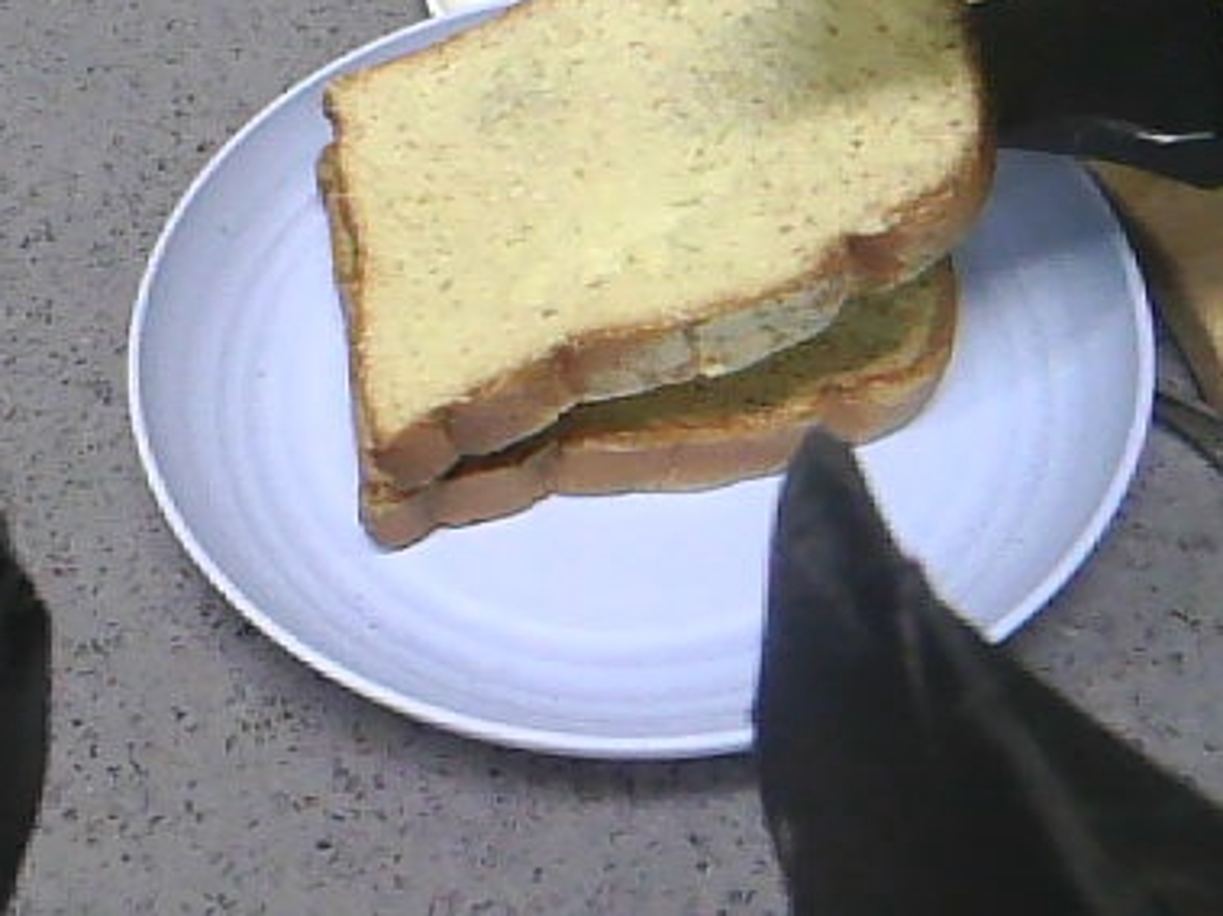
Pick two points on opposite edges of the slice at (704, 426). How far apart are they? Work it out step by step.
Real size ≈ 13.2 cm
Opposite edges: (389, 546), (954, 332)
Size in the image = √((954 − 389)² + (546 − 332)²) = 604 px
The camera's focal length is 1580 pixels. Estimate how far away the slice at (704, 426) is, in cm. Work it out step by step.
Distance from the camera = focal length × real size ÷ size in the image = 1580 × 13.2 ÷ 604 = 34.5 cm
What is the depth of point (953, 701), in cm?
8.8
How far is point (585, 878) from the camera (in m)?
0.298
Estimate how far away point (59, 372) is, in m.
0.401
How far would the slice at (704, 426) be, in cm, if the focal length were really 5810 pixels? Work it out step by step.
Distance from the camera = focal length × real size ÷ size in the image = 5810 × 13.2 ÷ 604 = 127.0 cm
